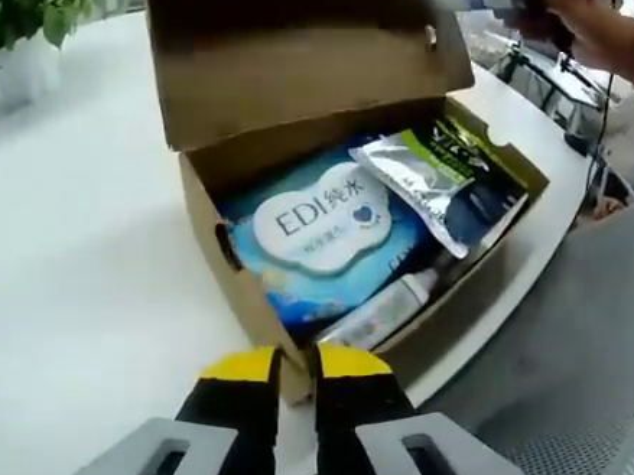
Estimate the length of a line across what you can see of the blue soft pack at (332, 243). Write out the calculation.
True span ≈ 11.2 cm
Opposite edges: (287, 174), (368, 297)
Span in pixels = √((368 − 287)² + (297 − 174)²) = 147 px
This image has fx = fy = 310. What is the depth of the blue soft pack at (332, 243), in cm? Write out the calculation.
Depth = focal length × true span ÷ span in pixels = 310 × 11.2 ÷ 147 = 23.6 cm
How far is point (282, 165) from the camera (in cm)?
24.0
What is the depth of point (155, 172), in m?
0.290
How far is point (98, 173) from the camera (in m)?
0.278
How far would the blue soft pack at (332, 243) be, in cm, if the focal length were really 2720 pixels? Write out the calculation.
Depth = focal length × true span ÷ span in pixels = 2720 × 11.2 ÷ 147 = 207.2 cm
